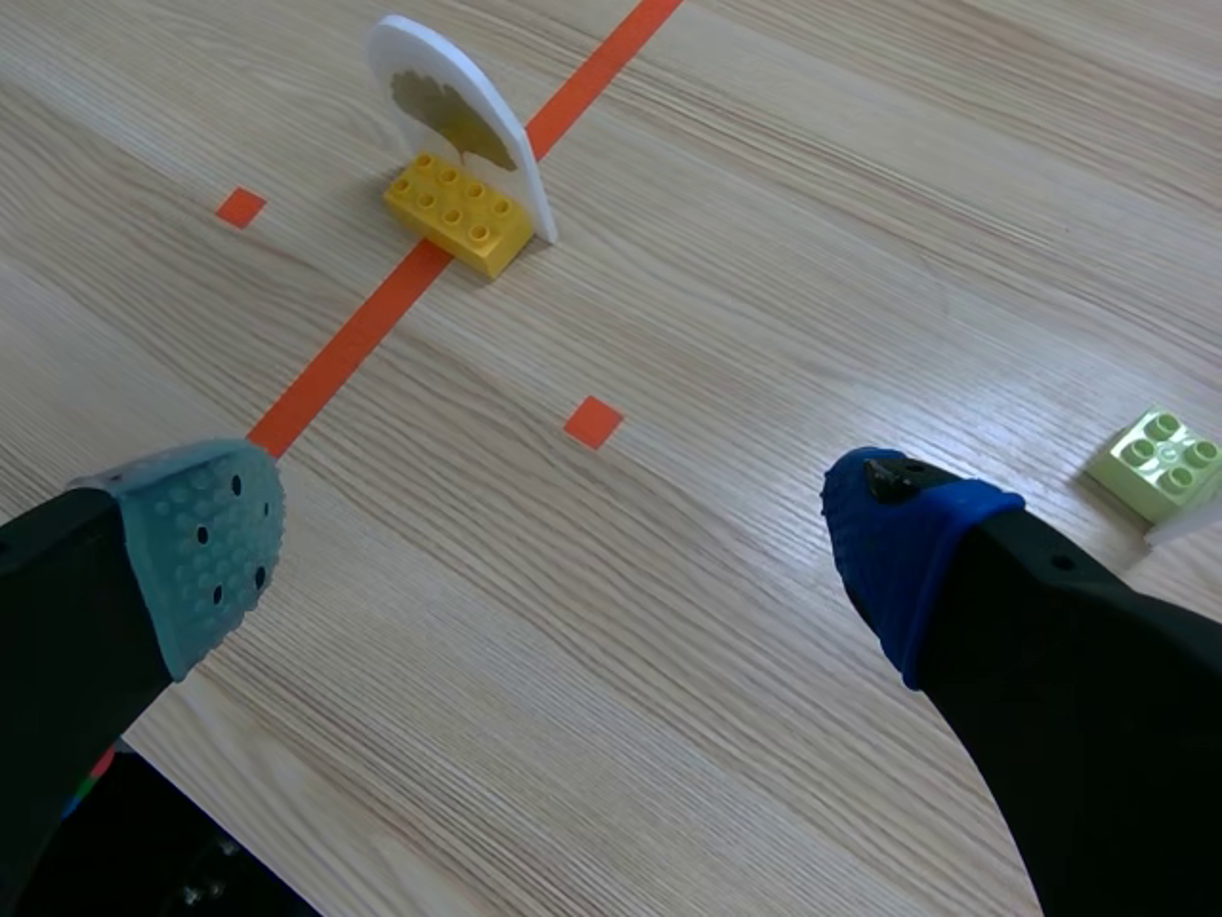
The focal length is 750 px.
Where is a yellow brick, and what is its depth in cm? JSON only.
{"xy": [434, 199], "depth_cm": 34.9}
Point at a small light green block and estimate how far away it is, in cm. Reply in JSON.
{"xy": [1165, 469], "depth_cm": 29.2}
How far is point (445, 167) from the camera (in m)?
0.353
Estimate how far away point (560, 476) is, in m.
0.322
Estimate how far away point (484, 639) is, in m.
0.297
